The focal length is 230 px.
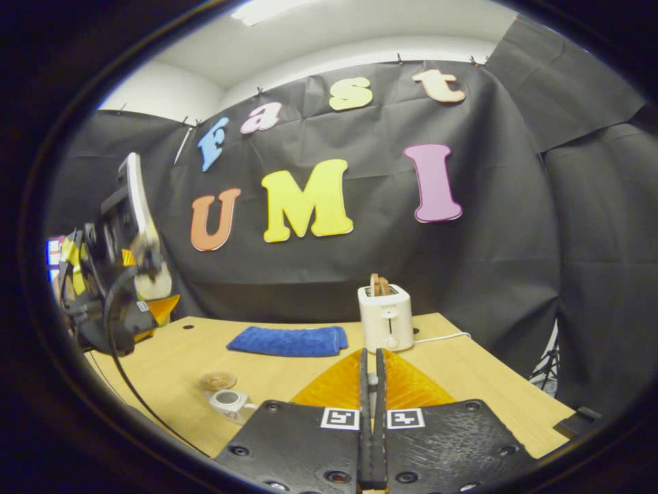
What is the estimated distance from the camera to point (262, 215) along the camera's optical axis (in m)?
0.866

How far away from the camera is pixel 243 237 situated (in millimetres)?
881

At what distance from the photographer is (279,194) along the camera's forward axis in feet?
2.790

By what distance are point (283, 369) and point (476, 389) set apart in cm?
42.5

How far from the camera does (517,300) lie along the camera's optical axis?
18.95 inches

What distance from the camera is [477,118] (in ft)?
1.782

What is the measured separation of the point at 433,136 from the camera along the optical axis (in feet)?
2.081

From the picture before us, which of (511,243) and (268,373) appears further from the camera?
(511,243)

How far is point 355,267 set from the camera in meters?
0.731

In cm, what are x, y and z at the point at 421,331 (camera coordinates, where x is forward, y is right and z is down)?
(56.2, 26.3, 28.6)

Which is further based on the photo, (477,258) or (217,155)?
(217,155)

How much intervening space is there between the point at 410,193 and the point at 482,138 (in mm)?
382

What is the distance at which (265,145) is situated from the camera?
90.5 cm

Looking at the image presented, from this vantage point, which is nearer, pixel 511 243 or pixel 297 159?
pixel 511 243

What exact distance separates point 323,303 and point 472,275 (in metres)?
0.532

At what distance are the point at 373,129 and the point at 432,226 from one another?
0.509m

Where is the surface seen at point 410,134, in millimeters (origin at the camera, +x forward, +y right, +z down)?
(682, 283, -489)

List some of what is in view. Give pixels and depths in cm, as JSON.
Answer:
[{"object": "folded blue cloth", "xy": [286, 341], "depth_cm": 59.6}, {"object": "white toaster", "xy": [384, 317], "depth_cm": 46.9}, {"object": "wooden table", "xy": [482, 384], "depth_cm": 23.7}, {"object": "round brown coaster", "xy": [218, 379], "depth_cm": 37.4}]
